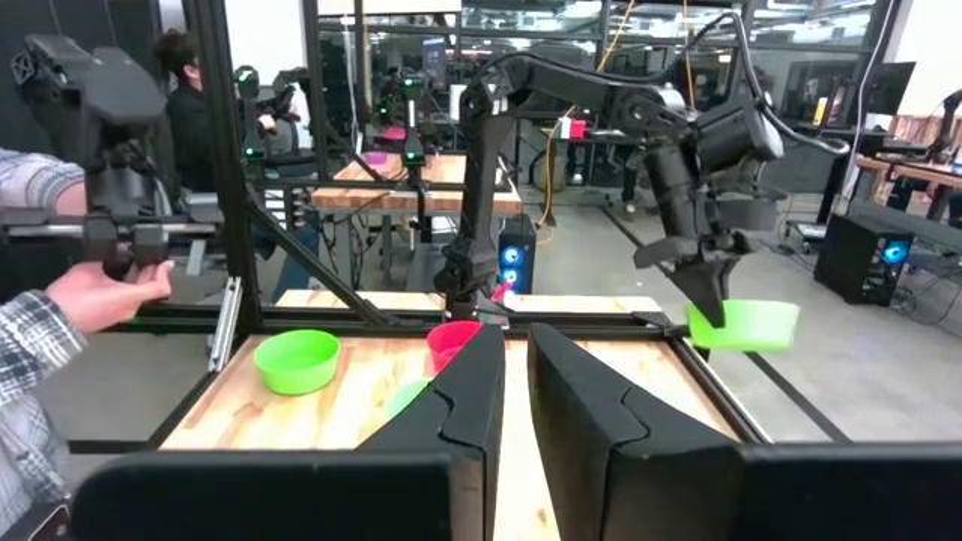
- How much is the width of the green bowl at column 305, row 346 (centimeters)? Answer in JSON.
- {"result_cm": 11.3}
